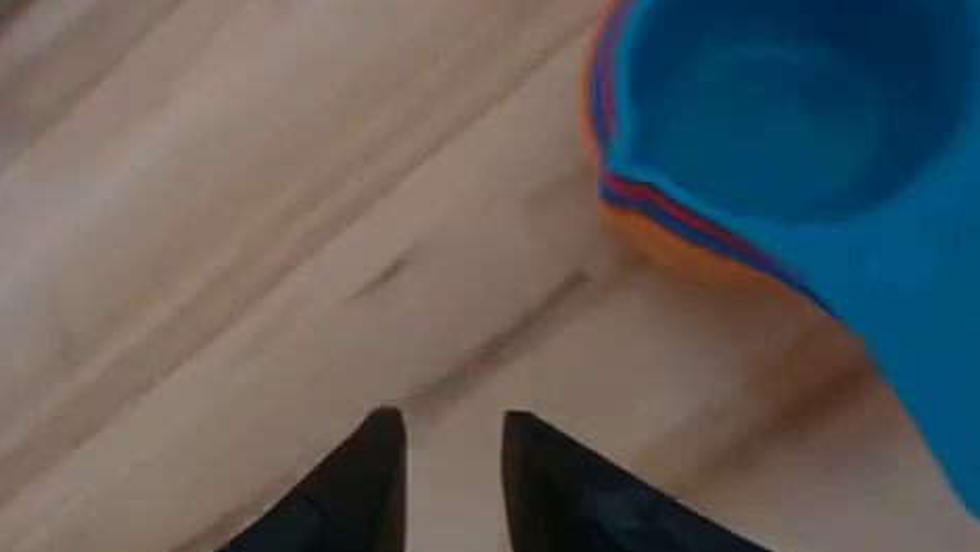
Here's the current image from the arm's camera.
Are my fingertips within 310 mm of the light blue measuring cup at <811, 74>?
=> Yes
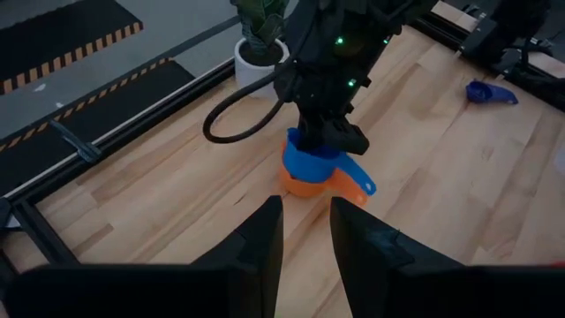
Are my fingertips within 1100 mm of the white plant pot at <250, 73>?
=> Yes
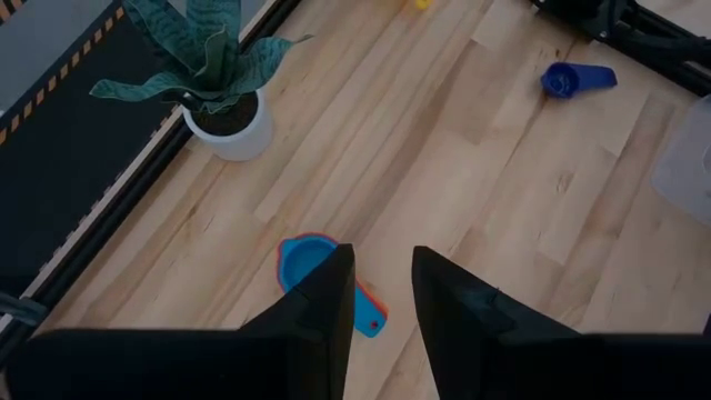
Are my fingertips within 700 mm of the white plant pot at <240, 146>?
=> Yes
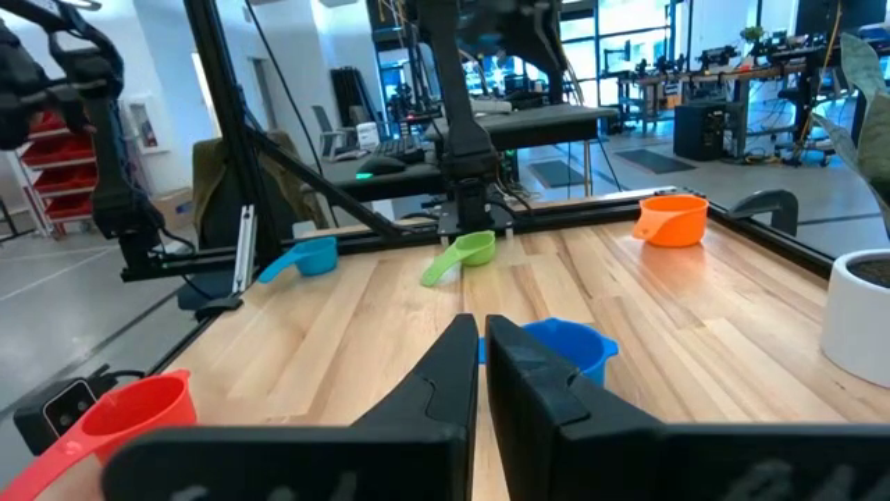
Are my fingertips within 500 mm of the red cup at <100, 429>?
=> Yes
